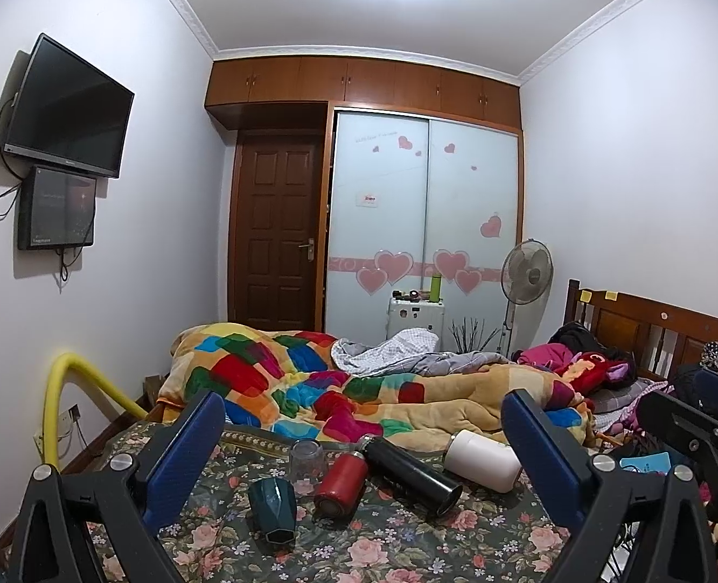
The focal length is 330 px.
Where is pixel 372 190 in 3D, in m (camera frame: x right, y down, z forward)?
(0.098, -0.742, 2.365)

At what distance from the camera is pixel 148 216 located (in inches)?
64.88

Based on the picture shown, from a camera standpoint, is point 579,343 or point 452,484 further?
point 579,343

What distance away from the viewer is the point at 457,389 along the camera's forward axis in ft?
3.148

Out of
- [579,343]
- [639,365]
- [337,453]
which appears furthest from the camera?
[579,343]

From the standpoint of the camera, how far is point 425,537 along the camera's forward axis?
1.271 feet

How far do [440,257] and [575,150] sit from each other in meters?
1.278

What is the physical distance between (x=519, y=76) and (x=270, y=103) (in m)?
2.077

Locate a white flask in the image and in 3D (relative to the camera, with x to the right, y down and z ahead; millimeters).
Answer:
(482, 459), at (209, 286, 482)

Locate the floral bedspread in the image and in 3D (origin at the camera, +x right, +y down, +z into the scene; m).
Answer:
(389, 570), at (0.040, 0.376, 0.327)

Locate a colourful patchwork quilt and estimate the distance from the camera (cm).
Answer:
(362, 387), 105.4 cm

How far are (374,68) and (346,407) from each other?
2443mm

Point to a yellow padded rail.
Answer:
(67,363)

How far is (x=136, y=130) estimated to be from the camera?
1.340 m

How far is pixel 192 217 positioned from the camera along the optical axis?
228.9 centimetres

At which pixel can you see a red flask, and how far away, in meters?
(339, 484), 0.443 meters

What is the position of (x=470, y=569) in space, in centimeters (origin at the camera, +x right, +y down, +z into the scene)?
(15.2, 38.3, 31.5)

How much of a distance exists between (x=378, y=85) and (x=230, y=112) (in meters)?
1.236

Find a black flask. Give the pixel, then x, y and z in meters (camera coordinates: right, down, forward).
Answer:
[410, 476], at (0.082, 0.296, 0.469)

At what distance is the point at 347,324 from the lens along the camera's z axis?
8.139ft

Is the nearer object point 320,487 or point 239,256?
point 320,487

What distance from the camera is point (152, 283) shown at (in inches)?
69.75

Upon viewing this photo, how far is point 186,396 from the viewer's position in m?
0.870
